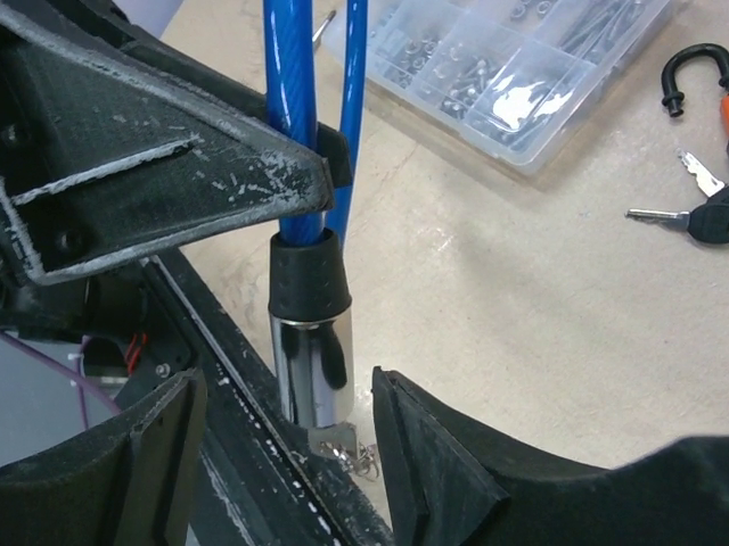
The sideways direction that takes the gripper toward the black-headed key at x=711, y=222 is right.
In the image, the sideways direction toward the bare silver key at x=711, y=184 for the gripper is right.
